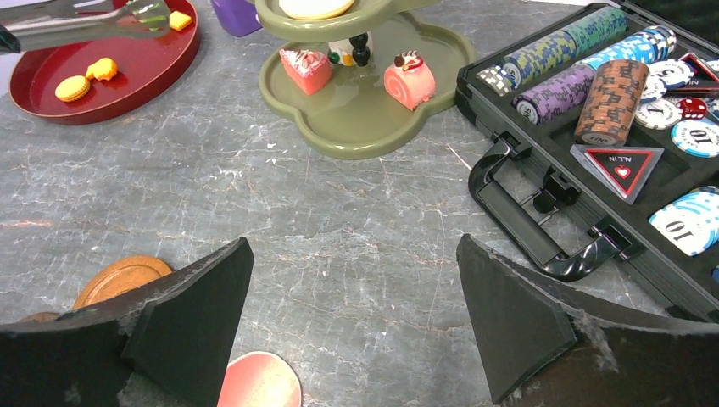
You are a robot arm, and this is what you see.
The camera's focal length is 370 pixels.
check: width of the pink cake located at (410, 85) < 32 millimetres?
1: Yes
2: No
2
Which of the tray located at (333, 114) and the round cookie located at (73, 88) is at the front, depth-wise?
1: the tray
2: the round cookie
1
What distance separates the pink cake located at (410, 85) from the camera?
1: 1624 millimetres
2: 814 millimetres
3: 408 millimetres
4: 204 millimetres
3
